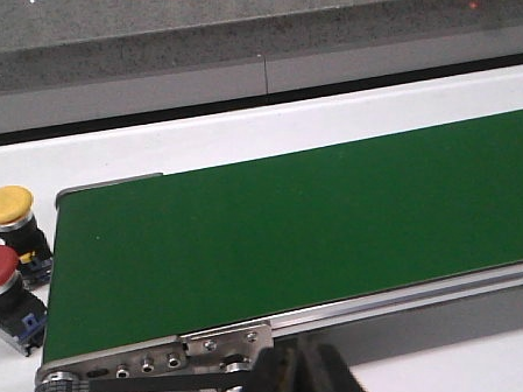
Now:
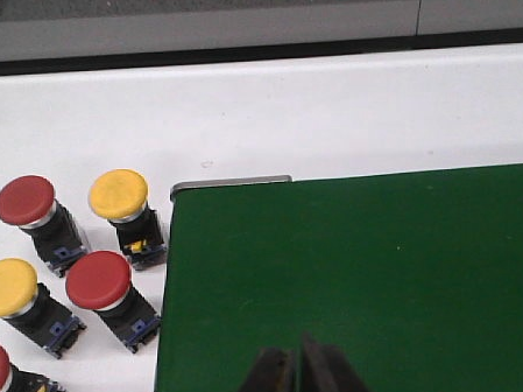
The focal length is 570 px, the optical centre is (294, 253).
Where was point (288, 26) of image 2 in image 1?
[158, 92]
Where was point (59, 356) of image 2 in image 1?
out of view
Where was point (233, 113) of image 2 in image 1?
[116, 163]
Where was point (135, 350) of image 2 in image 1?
[28, 353]
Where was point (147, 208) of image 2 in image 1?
[33, 220]
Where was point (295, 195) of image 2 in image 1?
[173, 184]
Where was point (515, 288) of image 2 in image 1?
[355, 221]
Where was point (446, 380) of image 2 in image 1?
[307, 290]
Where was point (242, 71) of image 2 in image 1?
[123, 134]
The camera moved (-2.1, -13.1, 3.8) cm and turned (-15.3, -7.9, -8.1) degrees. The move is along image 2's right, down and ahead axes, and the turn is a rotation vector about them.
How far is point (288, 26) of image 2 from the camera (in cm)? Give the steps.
Match in image 1: (158, 92)
Lens distortion: small
With the camera's turn undone = (158, 92) rotated by (15.3, 7.9, 8.1) degrees = (265, -99)
Disparity in y = -99 - 26 = -125 px
Pixels from centre = -99 - 253 = -352 px
Depth = (focal length × move down - pixels from centre × move ahead) / disparity = (570 × (-13.1) - (-352) × 3.8) / (-125) = (-7467 - (-1337.6)) / (-125) = -6129.4 / (-125) = 49.0 cm
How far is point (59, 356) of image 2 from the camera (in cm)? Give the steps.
Match in image 1: out of view, so can't triangulate
Depth by eye ≈ 39.2 cm
